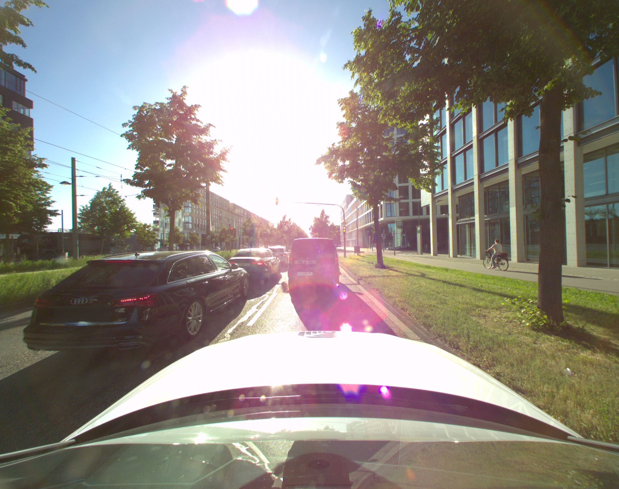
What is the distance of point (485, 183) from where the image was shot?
67.2ft

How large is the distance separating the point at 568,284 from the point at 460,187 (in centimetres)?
1740

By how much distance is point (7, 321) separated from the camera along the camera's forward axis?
4803mm

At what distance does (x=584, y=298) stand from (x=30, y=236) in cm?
4672

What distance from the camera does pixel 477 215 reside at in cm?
2078

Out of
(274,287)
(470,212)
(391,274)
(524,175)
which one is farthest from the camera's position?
(470,212)

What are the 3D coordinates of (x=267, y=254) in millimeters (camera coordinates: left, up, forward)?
(2079, -504, 10368)

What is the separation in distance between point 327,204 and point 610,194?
1867 centimetres

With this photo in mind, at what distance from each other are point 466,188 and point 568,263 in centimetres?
1131

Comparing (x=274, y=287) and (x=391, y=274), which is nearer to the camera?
(x=274, y=287)

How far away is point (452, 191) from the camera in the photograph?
24484mm

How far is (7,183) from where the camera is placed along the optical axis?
47.5ft

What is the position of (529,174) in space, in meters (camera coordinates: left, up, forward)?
(-17.06, 5.33, 18.32)

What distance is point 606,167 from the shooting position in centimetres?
1309

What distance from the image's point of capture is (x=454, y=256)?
24.4 m

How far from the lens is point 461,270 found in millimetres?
13237

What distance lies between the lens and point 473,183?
21.4 meters

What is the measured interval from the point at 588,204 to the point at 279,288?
18.9 metres

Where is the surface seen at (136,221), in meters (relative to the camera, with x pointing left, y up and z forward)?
(18.77, 2.25, 24.48)

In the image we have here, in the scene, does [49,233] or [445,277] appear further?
[49,233]

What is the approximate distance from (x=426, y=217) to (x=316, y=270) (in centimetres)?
4641

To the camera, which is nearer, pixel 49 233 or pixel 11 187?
pixel 11 187

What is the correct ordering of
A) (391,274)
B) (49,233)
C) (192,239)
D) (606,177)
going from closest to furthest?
(391,274) < (606,177) < (49,233) < (192,239)
